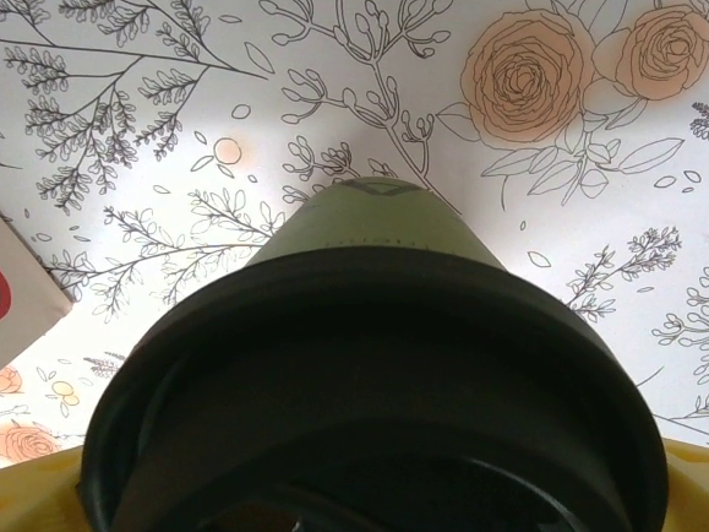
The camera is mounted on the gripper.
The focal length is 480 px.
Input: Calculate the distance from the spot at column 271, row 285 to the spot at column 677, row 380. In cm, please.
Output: 19.6
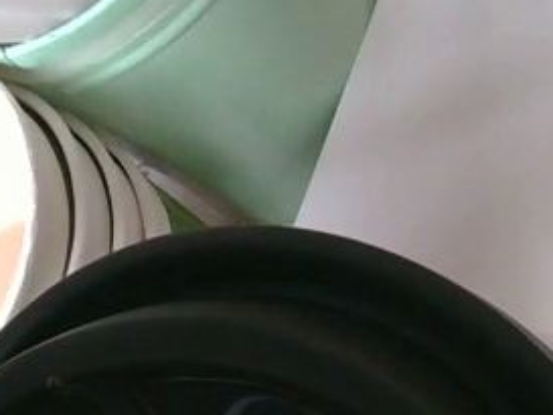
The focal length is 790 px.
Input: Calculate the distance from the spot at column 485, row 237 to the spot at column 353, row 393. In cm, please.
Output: 18.2
